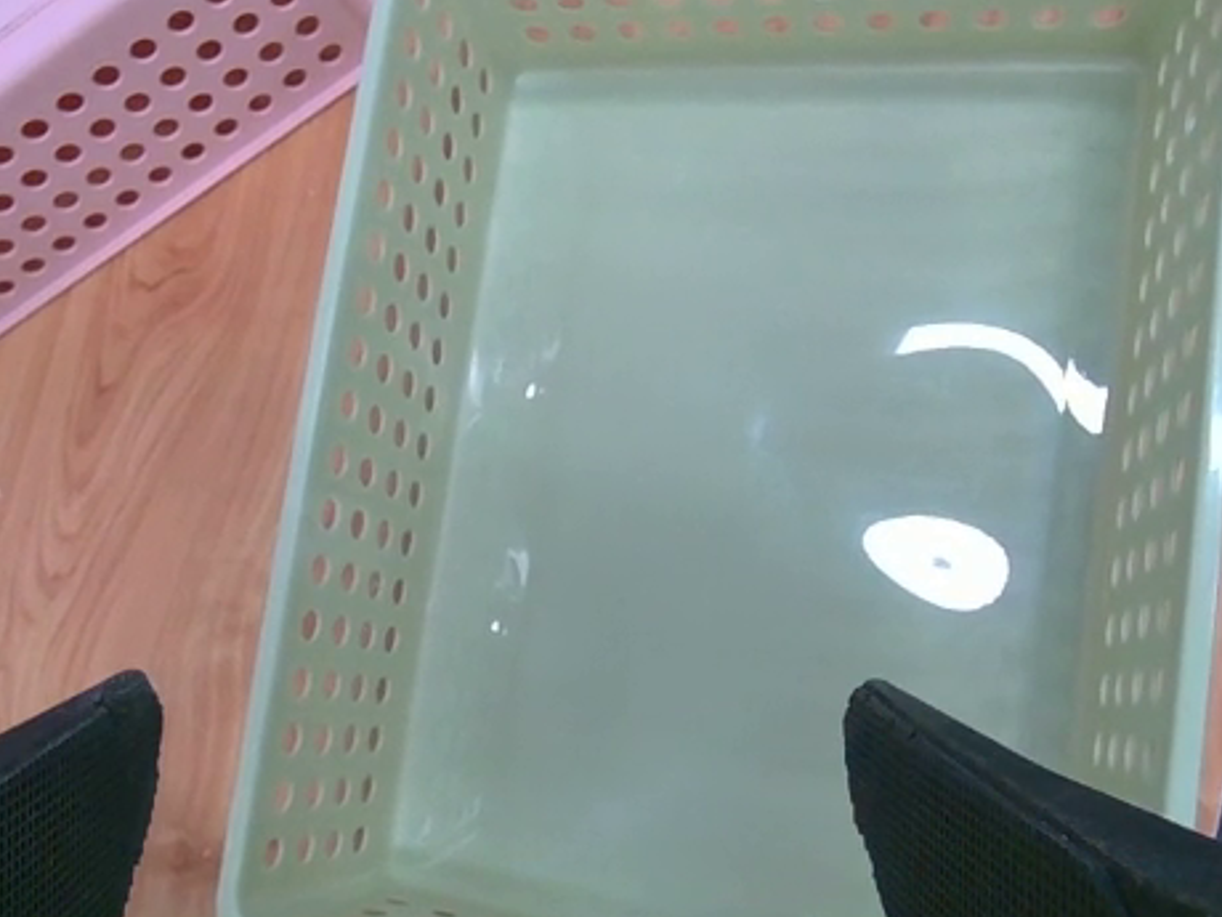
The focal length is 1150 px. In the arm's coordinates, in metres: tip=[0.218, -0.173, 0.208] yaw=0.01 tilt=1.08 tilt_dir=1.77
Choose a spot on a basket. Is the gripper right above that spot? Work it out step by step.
Basket: at (769, 394)
Going straight down, the gripper lands at: (733, 735)
Error right in the image ~ 0.012 m
Error up in the image ~ 0.100 m
Image right, in the arm's axes = (cos(yaw), sin(yaw)) = (cos(0.01), sin(0.01)) = (1.000, 0.010)
Image up, in the arm's axes = (-sin(yaw), cos(yaw)) = (-0.010, 1.000)
Move = error right * image right + error up * image up = 0.012 * (1.000, 0.010) + 0.100 * (-0.010, 1.000) = (0.011, 0.100) m
Goal = tip + move = (0.218, -0.173) + (0.011, 0.100) = (0.229, -0.073) m
Distance to move = sqrt(0.011**2 + 0.100**2) = 0.101 m
Lined up (within 0.02 m)? 0.101 >= 0.02, so no
